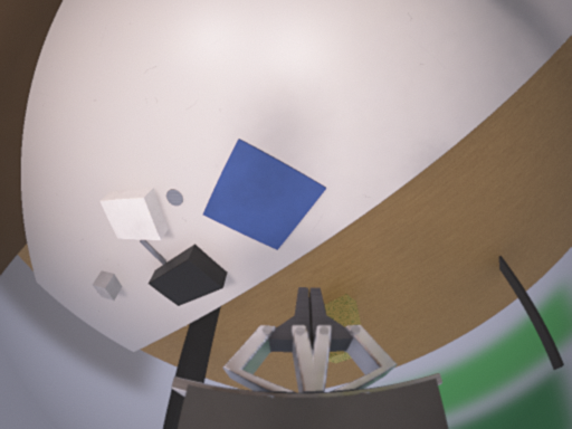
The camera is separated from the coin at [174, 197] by 10.3 inches.
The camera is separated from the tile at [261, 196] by 10.1 inches.
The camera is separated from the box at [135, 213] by 9.8 inches.
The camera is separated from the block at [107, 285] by 13.5 inches.
